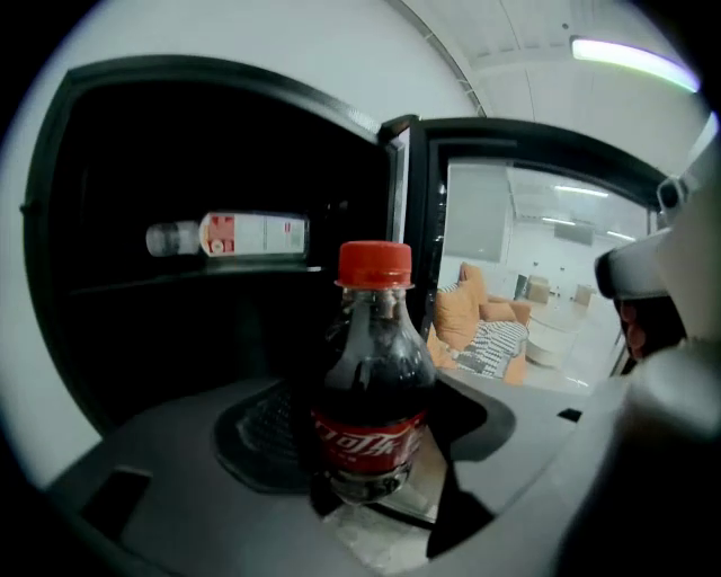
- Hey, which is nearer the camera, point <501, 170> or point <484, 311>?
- point <501, 170>
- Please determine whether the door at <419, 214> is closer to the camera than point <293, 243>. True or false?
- true
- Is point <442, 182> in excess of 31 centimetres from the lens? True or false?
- false
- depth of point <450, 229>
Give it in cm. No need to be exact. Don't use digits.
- eighteen centimetres
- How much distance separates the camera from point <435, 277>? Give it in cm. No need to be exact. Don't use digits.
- eighteen centimetres
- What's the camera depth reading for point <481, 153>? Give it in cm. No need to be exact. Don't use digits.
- thirteen centimetres
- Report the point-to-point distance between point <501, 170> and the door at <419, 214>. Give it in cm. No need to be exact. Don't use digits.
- eleven centimetres
